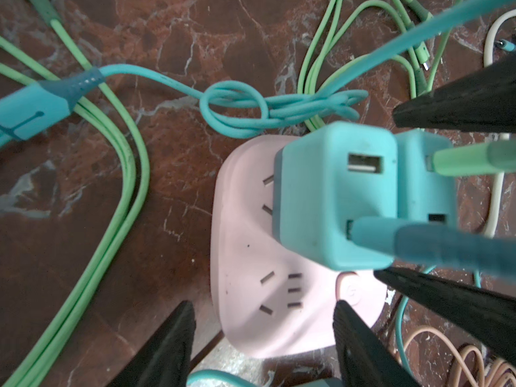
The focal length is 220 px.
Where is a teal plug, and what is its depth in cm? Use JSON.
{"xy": [336, 169], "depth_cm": 6.2}
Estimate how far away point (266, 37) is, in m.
0.14
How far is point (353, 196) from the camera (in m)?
0.06
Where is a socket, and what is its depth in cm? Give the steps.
Position in the image: (276, 293)
Opposite edges: (220, 169), (326, 346)
Size in pixels = √((326 − 220)² + (346 − 169)²) = 206 px
Physical size ≈ 9.7 cm
Distance = focal length × physical size ÷ size in pixels = 220 × 9.7 ÷ 206 = 10.4 cm
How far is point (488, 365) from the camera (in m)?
0.20
